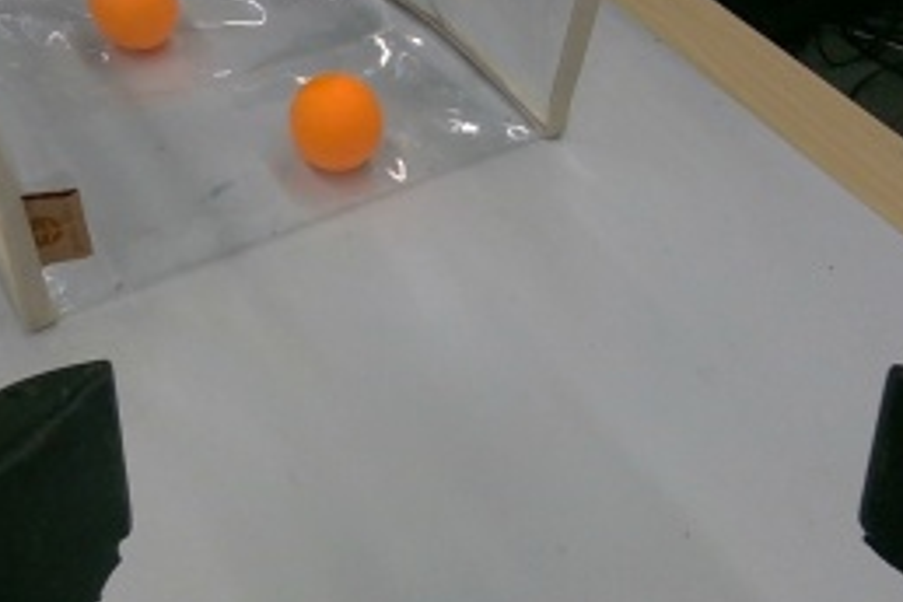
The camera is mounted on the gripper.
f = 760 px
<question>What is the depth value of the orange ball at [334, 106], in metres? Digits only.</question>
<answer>0.312</answer>
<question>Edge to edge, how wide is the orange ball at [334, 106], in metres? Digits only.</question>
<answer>0.036</answer>
